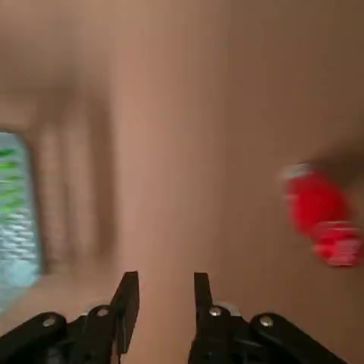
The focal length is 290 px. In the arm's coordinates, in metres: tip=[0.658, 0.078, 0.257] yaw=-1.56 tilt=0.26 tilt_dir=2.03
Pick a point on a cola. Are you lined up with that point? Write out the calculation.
Cola: at (322, 220)
Where the gripper would land: (221, 182)
Gap right in the picture ≈ 0.098 m
Gap up in the picture ≈ 0.004 m
Picture right, in the arm's axes = (cos(yaw), sin(yaw)) = (cos(-1.56), sin(-1.56)) = (0.011, -1.000)
Picture up, in the arm's axes = (-sin(yaw), cos(yaw)) = (1.000, 0.011)
Move = gap right × picture right + gap up × picture up = 0.098 × (0.011, -1.000) + 0.004 × (1.000, 0.011) = (0.005, -0.098) m
Target = tip + move = (0.658, 0.078) + (0.005, -0.098) = (0.663, -0.020) m
Length of the move = √(0.005² + (-0.098)²) = 0.098 m
Lined up (within 0.02 m)? 0.098 ≥ 0.02, so no
